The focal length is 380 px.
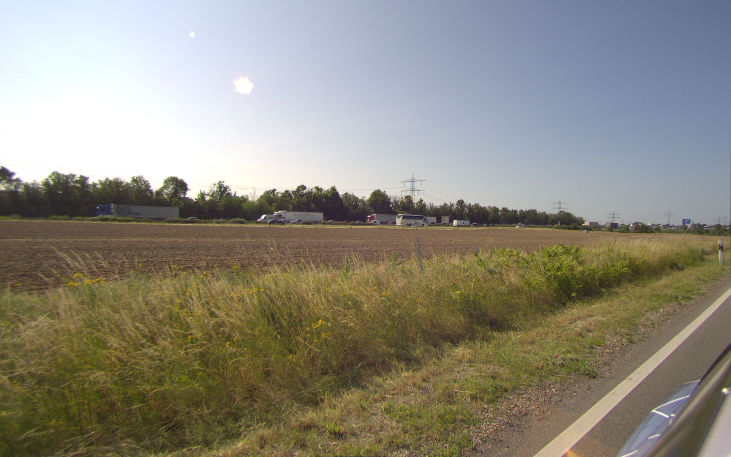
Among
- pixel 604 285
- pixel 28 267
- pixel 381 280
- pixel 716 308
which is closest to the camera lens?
pixel 381 280

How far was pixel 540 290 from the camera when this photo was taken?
8076mm

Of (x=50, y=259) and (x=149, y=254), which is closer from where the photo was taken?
(x=50, y=259)

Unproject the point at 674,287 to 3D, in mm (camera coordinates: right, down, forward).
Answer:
(7947, 1553, 9578)

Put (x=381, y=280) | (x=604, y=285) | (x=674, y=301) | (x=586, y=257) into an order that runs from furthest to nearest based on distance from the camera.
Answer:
(x=586, y=257), (x=604, y=285), (x=674, y=301), (x=381, y=280)

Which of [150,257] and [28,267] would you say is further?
[150,257]

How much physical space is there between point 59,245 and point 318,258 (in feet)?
34.8

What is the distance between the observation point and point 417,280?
6.75m

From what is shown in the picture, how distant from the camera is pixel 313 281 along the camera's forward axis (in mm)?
6417

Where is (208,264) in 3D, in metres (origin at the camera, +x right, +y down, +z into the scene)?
(-4.33, 1.11, 10.79)

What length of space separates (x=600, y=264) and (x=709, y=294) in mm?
2283

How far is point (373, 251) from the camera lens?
18139mm

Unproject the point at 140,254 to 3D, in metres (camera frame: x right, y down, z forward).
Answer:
(-7.41, 0.98, 12.71)

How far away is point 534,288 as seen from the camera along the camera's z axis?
839 centimetres

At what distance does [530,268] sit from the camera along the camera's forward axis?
9.94 meters

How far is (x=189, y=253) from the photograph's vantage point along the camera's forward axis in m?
13.7

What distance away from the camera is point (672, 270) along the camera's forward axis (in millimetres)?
13323

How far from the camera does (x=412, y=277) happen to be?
7239mm

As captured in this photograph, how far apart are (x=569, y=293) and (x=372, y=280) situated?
525cm

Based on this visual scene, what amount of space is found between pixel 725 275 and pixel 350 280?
13.2m

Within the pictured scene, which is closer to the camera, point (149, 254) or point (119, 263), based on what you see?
point (119, 263)

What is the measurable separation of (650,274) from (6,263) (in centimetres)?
1899

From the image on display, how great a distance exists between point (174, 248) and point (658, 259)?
18367mm
